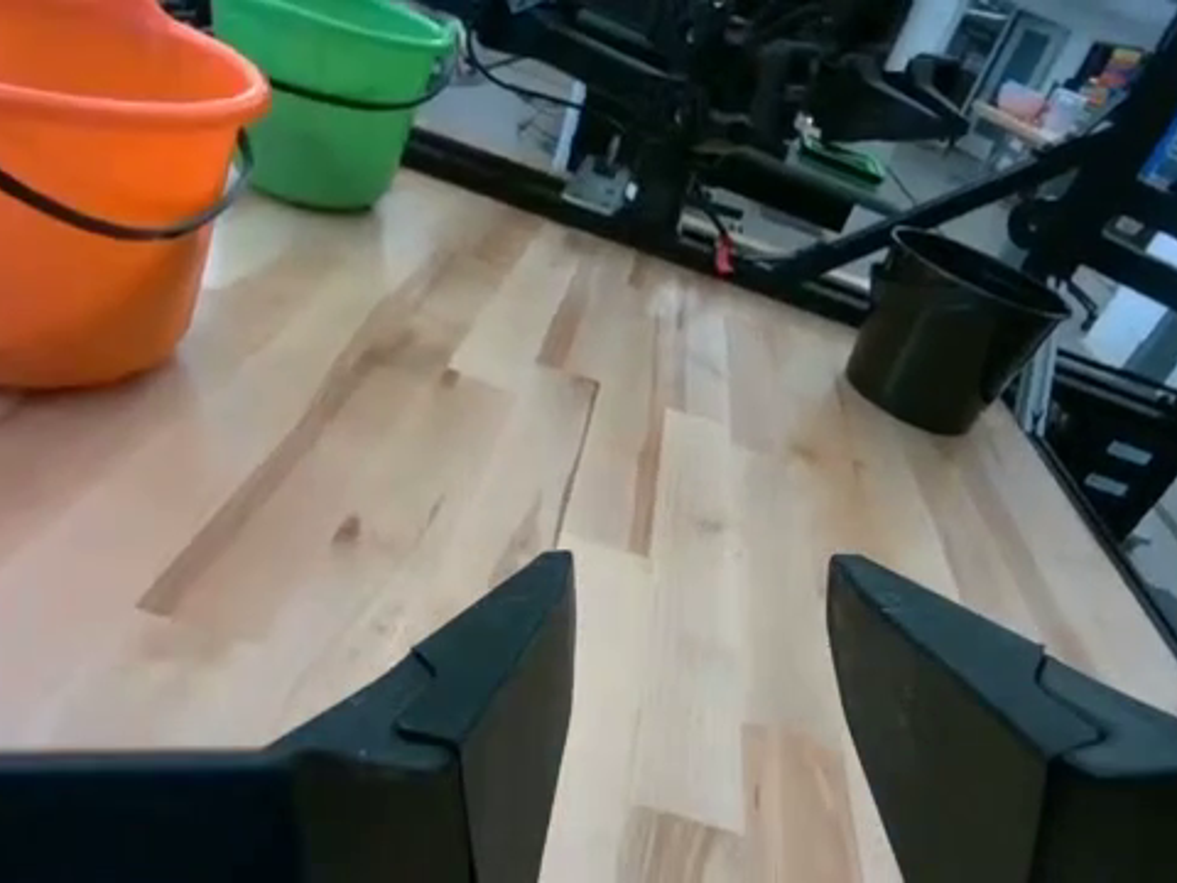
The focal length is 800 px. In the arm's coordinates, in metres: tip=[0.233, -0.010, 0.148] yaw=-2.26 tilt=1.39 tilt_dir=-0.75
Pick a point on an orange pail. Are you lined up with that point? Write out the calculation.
Orange pail: at (45, 114)
Where the gripper would land if lowered straight down: below the picture
Error right in the picture ~ -0.197 m
Error up in the picture ~ 0.179 m
Picture right, in the arm's axes = (cos(yaw), sin(yaw)) = (cos(-2.26), sin(-2.26)) = (-0.636, -0.772)
Picture up, in the arm's axes = (-sin(yaw), cos(yaw)) = (0.772, -0.636)
Move = error right * picture right + error up * picture up = -0.197 * (-0.636, -0.772) + 0.179 * (0.772, -0.636) = (0.263, 0.038) m
Target = tip + move = (0.233, -0.010) + (0.263, 0.038) = (0.496, 0.028) m
Length of the move = sqrt(0.263**2 + 0.038**2) = 0.266 m
Lined up (within 0.02 m)? 0.266 >= 0.02, so no
